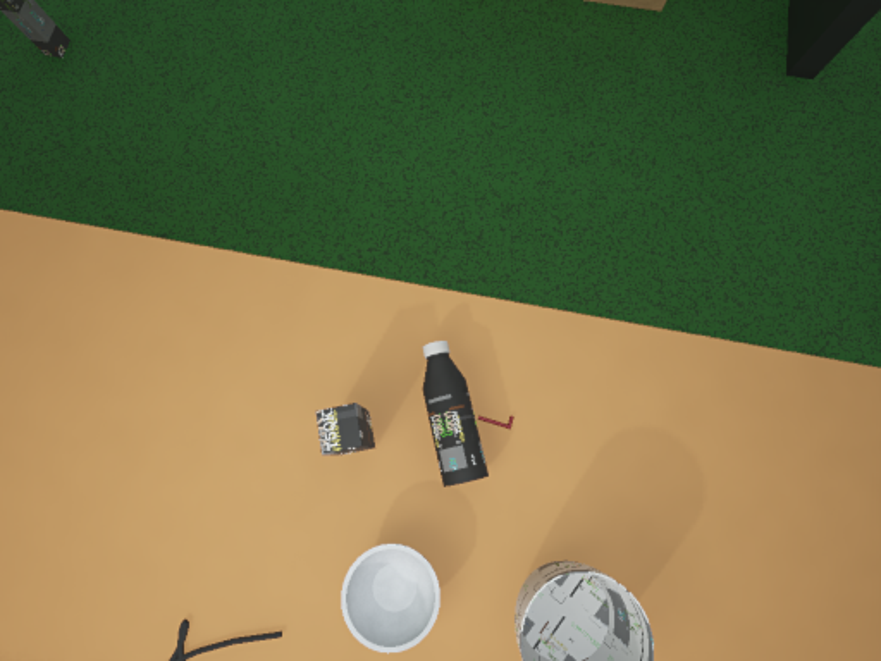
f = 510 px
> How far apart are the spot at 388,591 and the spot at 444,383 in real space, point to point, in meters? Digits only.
0.232
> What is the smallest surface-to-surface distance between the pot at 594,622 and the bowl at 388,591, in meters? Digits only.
0.075
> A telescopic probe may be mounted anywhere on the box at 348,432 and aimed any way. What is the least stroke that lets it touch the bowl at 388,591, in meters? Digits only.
0.099
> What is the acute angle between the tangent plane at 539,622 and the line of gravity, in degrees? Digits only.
90
